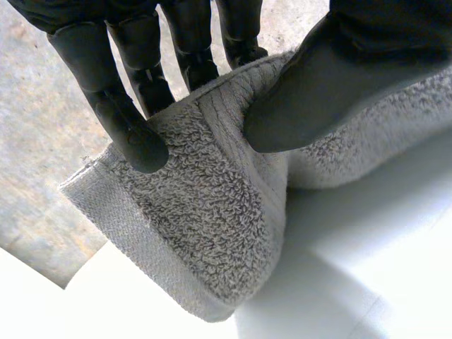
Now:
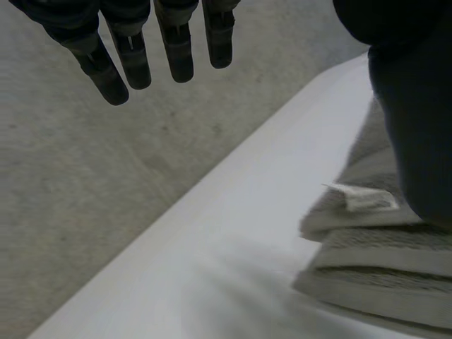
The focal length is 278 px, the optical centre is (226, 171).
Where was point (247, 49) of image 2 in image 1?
out of view
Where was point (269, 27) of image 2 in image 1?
out of view
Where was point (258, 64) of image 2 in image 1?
out of view
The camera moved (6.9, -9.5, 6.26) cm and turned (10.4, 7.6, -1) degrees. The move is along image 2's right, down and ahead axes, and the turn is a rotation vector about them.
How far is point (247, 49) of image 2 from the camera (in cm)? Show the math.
Match in image 1: out of view, so can't triangulate
Depth ≈ 76.7 cm
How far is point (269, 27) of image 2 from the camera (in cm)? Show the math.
Match in image 1: out of view, so can't triangulate
Depth ≈ 80.6 cm
